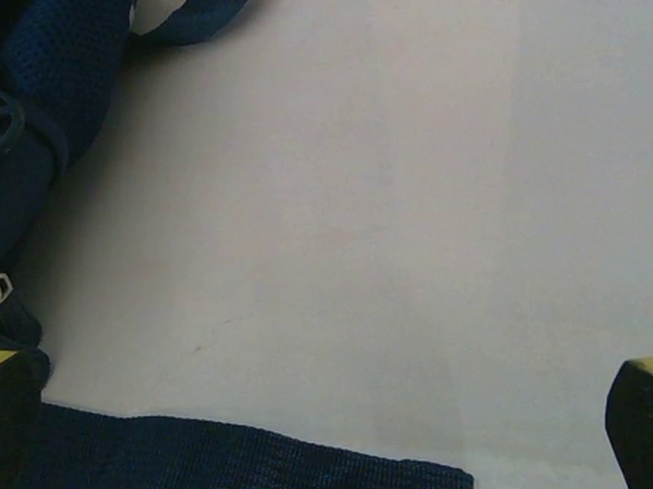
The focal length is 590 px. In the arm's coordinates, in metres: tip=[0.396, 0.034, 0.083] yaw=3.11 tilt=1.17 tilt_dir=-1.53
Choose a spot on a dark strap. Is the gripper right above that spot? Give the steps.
Dark strap: at (241, 479)
Where the gripper would land: (366, 483)
Error right in the picture ≈ -0.032 m
Error up in the picture ≈ 0.001 m
Picture right, in the arm's axes = (cos(yaw), sin(yaw)) = (cos(3.11), sin(3.11)) = (-1.000, 0.032)
Picture up, in the arm's axes = (-sin(yaw), cos(yaw)) = (-0.032, -1.000)
Move = error right × picture right + error up × picture up = -0.032 × (-1.000, 0.032) + 0.001 × (-0.032, -1.000) = (0.032, -0.002) m
New position = tip + move = (0.396, 0.034) + (0.032, -0.002) = (0.428, 0.032) m
Length of the move = √(0.032² + (-0.002)²) = 0.032 m
Lined up (within 0.02 m)? 0.032 ≥ 0.02, so no
